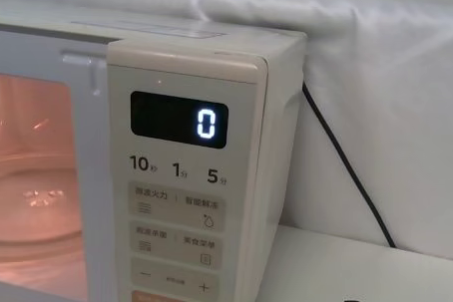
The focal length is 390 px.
Tell me if the black display is wider than 11mm. Yes or no? Answer: yes
